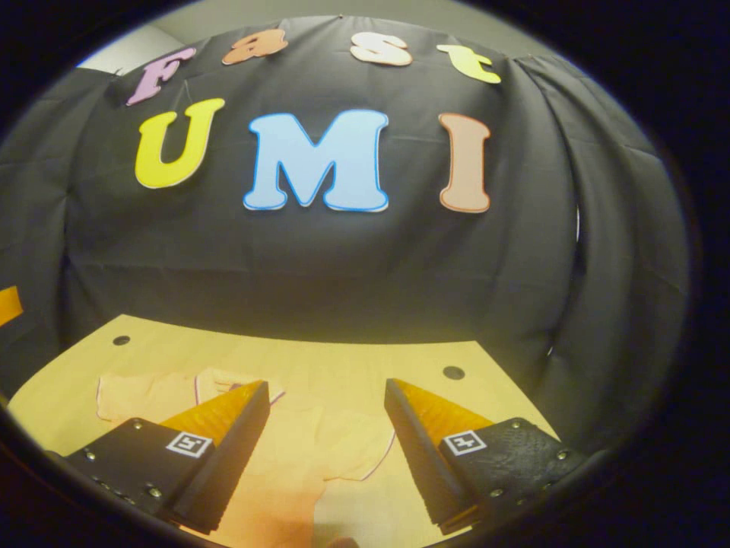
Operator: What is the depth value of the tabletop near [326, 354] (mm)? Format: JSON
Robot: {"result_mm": 519}
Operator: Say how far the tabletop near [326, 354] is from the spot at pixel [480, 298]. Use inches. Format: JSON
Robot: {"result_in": 17.7}
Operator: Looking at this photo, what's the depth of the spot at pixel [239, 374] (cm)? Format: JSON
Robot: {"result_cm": 39.4}
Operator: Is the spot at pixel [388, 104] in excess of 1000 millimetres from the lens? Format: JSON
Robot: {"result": false}
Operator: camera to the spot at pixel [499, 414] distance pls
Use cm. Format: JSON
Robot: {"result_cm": 33.9}
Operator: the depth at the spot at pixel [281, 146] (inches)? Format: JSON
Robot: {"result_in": 19.1}
